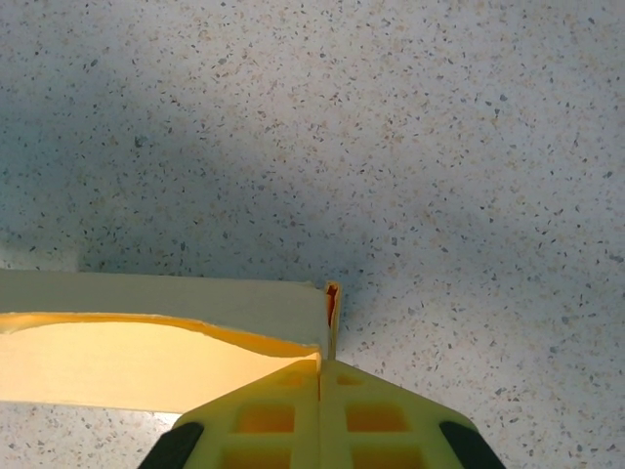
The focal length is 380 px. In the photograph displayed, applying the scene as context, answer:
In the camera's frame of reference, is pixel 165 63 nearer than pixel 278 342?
No

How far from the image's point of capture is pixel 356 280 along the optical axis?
0.22 meters

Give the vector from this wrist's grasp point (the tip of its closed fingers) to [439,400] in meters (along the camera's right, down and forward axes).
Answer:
(0.067, 0.053, 0.113)

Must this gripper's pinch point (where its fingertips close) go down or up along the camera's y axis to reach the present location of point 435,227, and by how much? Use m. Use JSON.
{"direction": "up", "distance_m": 0.041}

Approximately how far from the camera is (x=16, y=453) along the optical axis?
8.69 inches

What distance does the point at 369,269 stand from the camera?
0.22 meters

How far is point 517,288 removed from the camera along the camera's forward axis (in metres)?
0.21

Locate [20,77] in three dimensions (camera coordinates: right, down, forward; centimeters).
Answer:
(-19.4, -10.6, 24.9)

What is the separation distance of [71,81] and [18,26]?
5.7cm

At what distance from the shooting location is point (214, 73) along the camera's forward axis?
23.8 cm

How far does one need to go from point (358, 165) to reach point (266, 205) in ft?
0.20

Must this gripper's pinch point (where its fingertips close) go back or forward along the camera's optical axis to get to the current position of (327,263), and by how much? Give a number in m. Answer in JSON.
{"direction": "forward", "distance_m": 0.127}

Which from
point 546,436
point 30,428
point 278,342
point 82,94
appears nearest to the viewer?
point 278,342

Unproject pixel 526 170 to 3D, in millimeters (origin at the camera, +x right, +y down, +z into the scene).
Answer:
(121, -39, 216)

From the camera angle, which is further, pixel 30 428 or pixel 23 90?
pixel 23 90

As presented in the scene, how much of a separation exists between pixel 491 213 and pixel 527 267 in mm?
35

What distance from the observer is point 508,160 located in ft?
0.71

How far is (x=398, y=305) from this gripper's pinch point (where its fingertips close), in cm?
12.9

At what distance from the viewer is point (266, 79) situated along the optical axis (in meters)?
0.23

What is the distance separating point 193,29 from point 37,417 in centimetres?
25.4

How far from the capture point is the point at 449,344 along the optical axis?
209 millimetres

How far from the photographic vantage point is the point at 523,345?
0.676 ft

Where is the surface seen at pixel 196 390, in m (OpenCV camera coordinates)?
(-0.041, 0.053, 0.133)

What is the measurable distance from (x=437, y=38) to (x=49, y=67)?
0.819ft

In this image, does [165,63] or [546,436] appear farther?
[165,63]

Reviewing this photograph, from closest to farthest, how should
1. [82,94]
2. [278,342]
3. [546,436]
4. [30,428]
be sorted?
[278,342] < [546,436] < [30,428] < [82,94]

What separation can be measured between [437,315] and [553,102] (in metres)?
0.14
